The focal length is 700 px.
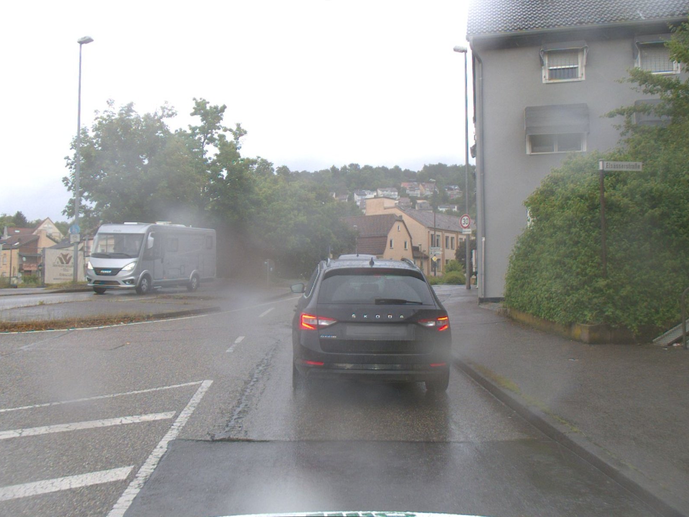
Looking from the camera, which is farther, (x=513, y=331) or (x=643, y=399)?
(x=513, y=331)

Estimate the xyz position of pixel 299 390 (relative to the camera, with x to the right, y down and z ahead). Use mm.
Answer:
(-435, 1229, 6791)

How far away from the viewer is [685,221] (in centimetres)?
1216

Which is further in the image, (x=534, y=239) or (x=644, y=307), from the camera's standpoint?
(x=534, y=239)

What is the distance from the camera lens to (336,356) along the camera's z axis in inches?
263

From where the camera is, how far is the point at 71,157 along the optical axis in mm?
31482

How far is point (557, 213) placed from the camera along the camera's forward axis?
13112 mm

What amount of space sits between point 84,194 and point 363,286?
88.4 feet

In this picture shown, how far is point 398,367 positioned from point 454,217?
2409 cm

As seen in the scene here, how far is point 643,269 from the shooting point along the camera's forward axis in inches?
467

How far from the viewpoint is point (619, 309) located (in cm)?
1136

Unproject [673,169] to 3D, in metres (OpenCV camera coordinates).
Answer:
(5.76, -1.49, 12.34)

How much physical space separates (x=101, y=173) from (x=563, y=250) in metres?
25.6

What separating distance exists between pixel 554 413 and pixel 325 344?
7.33 ft

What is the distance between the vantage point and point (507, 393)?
7543 mm

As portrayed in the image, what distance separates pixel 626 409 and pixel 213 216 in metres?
35.7

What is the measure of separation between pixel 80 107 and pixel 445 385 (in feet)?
84.3

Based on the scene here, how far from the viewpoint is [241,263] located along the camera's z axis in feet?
143

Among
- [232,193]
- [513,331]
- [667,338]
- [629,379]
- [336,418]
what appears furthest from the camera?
[232,193]

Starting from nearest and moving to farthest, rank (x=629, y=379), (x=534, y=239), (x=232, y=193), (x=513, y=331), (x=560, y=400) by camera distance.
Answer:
(x=560, y=400), (x=629, y=379), (x=513, y=331), (x=534, y=239), (x=232, y=193)

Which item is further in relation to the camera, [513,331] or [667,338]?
[513,331]

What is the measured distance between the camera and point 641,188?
39.9ft

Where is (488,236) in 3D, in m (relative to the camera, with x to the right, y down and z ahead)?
(4.27, -0.63, 20.72)
